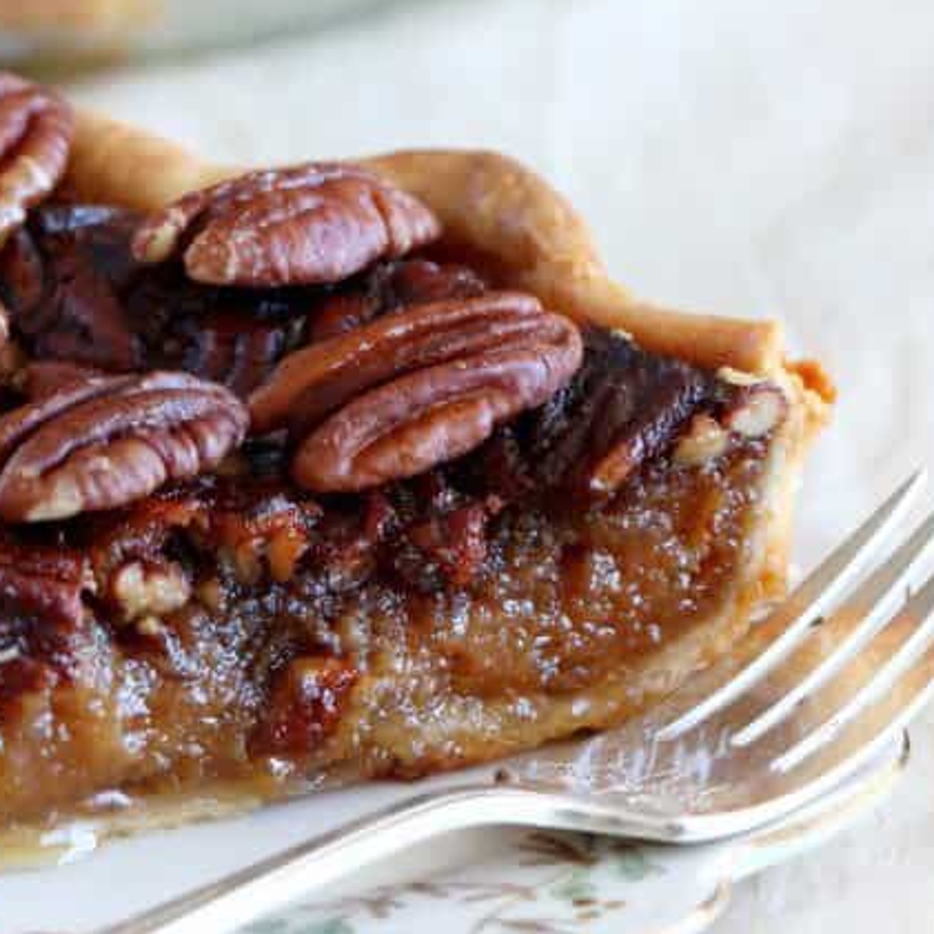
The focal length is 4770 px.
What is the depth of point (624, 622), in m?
0.465
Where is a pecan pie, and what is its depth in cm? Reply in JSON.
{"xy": [196, 493], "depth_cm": 45.0}
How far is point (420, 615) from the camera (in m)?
0.458
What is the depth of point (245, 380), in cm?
46.4
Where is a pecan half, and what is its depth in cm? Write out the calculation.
Location: (413, 389)
Edge pixels: (254, 429), (577, 331)
Size in pixels = √((577 − 254)² + (429 − 331)²) = 338 px
Physical size ≈ 3.2 cm
Depth = focal length × physical size / size in pixels = 4770 × 3.2 / 338 = 45.2 cm
